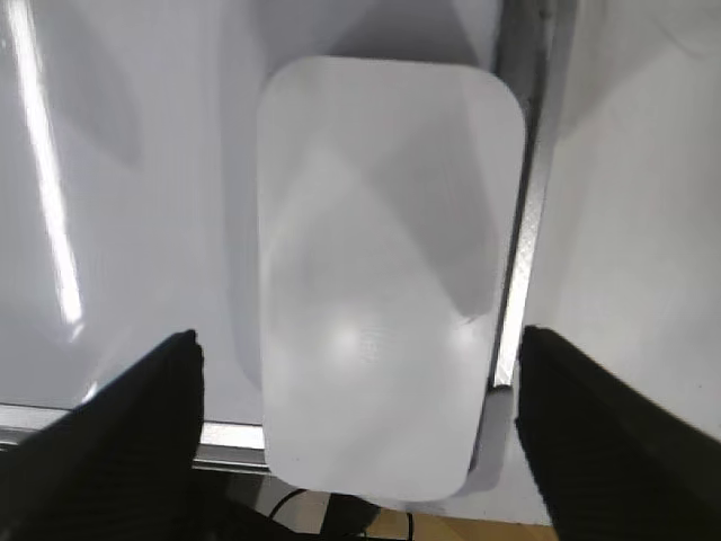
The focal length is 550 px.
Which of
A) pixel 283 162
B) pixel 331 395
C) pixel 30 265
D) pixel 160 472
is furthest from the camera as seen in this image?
pixel 30 265

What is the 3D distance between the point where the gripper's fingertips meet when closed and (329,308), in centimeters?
2.4

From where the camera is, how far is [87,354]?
194 mm

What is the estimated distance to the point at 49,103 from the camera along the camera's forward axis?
0.521 feet

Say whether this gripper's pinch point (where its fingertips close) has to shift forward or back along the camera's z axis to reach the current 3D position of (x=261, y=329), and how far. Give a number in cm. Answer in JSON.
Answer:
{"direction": "forward", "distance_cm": 2.5}

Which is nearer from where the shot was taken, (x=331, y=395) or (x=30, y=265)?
(x=331, y=395)

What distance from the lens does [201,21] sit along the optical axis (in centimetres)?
14.6

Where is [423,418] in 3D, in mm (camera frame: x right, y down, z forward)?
(17, 47, 155)

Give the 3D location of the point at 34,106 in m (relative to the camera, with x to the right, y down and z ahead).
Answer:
(-0.094, -0.041, 0.160)

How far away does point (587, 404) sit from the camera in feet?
0.29

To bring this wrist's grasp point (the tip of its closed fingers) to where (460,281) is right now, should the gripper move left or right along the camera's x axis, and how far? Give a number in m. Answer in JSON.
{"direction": "right", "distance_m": 0.025}

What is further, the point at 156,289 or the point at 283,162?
the point at 156,289

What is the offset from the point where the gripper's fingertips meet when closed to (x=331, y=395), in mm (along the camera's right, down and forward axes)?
(-8, 15, 32)

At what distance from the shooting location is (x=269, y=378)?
0.500 ft

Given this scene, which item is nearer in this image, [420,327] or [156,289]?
[420,327]

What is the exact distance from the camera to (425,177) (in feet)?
0.42

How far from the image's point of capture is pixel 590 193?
6.61 inches

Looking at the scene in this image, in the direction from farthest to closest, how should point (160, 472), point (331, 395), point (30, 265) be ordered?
point (30, 265) → point (331, 395) → point (160, 472)

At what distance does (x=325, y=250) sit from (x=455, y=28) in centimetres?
6.6

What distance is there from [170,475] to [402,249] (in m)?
0.07

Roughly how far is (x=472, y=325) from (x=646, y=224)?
0.07 metres

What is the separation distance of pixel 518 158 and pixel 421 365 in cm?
5.9

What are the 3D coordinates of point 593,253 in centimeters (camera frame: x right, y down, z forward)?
(7.3, 0.1, 17.7)

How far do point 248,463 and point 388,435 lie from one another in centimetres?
7.1

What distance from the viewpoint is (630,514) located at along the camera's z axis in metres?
0.08

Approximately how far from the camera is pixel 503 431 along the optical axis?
187 mm

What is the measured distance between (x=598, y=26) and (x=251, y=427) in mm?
169
